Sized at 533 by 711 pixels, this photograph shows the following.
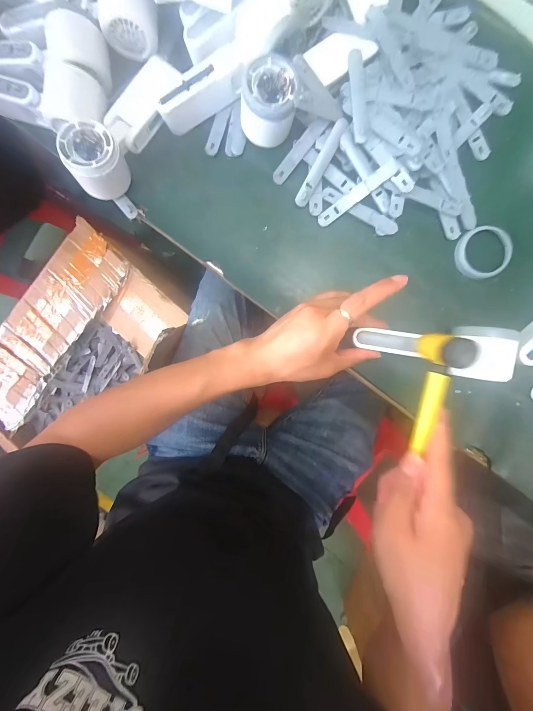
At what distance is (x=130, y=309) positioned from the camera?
0.589 metres

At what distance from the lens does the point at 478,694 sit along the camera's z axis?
404 mm

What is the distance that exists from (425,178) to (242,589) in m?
0.516

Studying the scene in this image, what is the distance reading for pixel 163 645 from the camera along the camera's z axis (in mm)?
258

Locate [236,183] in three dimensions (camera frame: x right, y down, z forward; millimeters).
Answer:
(-36, -207, 336)

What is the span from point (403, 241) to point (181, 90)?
29.1 cm

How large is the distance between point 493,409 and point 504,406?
1.3 centimetres

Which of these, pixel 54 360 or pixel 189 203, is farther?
pixel 54 360

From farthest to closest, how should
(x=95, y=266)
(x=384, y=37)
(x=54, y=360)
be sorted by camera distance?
(x=54, y=360), (x=95, y=266), (x=384, y=37)

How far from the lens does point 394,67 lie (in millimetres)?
295

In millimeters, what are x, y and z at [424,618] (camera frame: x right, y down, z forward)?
(126, 209, 223)

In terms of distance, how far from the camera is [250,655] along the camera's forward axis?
0.289 metres

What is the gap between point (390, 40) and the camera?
0.294m

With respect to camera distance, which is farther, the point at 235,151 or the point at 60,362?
the point at 60,362

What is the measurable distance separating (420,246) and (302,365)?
0.204m

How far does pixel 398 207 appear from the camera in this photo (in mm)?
319

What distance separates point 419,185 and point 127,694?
513mm

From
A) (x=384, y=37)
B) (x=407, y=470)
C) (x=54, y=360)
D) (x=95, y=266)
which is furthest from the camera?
(x=54, y=360)

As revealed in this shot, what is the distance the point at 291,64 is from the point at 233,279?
216 mm

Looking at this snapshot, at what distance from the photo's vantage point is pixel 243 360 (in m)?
0.304

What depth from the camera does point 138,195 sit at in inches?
13.33

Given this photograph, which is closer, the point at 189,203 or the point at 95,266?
the point at 189,203

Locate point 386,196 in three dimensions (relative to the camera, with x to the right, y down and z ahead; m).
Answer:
(0.136, -0.179, 0.316)
